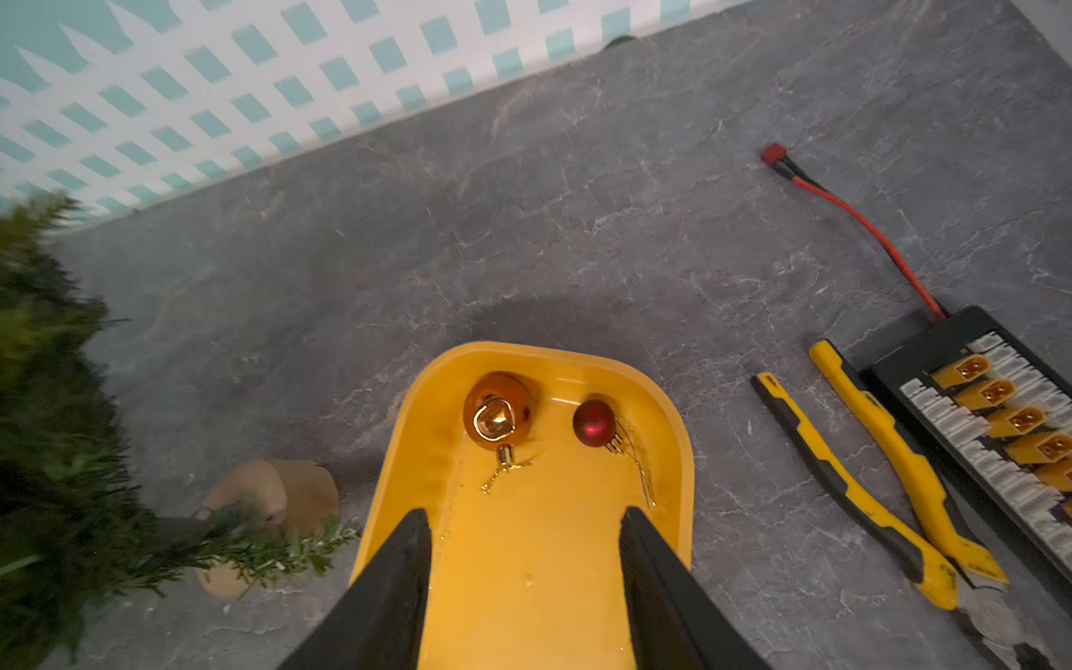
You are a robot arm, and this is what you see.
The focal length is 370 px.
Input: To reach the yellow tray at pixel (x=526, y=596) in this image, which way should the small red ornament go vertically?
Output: down
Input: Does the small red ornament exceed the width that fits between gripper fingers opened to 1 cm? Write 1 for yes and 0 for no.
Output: 1
